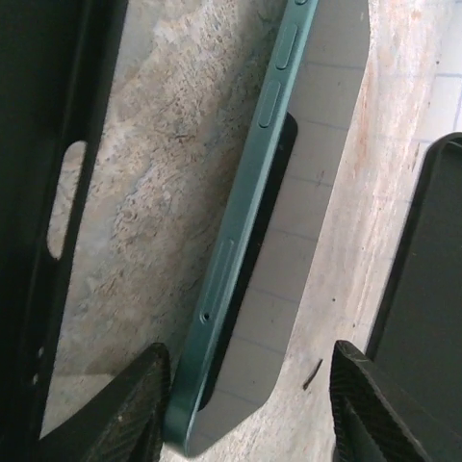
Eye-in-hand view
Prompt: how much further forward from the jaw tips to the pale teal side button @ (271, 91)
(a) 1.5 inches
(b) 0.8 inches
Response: b

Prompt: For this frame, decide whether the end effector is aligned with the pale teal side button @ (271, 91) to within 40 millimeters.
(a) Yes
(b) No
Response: b

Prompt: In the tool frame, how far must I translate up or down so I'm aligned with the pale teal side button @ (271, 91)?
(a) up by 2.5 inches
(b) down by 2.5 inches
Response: a

